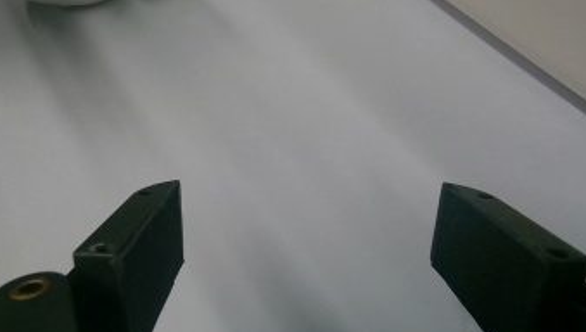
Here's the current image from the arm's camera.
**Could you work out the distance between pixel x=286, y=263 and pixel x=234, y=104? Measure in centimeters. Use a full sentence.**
The distance of pixel x=286, y=263 from pixel x=234, y=104 is about 10 centimeters.

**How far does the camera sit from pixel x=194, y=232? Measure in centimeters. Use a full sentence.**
The depth of pixel x=194, y=232 is 19 centimeters.

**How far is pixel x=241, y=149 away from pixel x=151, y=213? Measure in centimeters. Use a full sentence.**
The straight-line distance between pixel x=241, y=149 and pixel x=151, y=213 is 13 centimeters.

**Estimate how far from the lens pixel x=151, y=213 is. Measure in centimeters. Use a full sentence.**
The depth of pixel x=151, y=213 is 8 centimeters.

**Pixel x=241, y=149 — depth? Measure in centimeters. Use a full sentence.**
In camera coordinates, pixel x=241, y=149 has a depth of 21 centimeters.

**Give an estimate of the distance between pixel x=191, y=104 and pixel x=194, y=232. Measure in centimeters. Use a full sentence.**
Measured point to point, pixel x=191, y=104 and pixel x=194, y=232 are 8 centimeters apart.

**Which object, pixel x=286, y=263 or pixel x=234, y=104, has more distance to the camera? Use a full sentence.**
From the camera's viewpoint, the farther of pixel x=286, y=263 and pixel x=234, y=104 is pixel x=234, y=104.

